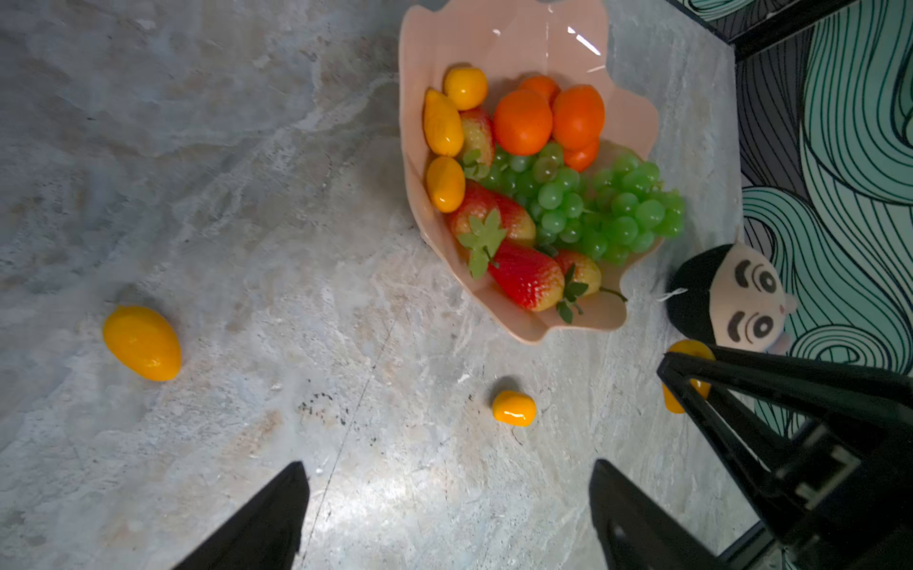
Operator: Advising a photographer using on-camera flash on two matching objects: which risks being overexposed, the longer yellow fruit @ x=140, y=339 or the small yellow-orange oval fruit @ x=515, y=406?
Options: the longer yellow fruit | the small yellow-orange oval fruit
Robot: the longer yellow fruit
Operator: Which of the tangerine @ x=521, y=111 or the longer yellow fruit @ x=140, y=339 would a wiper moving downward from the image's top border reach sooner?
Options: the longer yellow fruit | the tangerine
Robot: the tangerine
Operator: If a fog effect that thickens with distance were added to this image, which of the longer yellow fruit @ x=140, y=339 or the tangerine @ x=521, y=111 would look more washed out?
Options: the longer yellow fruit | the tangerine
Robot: the tangerine
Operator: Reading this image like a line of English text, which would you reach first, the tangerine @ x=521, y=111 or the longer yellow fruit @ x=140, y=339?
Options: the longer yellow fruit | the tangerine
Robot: the longer yellow fruit
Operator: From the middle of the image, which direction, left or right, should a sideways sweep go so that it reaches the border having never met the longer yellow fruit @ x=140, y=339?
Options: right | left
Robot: right
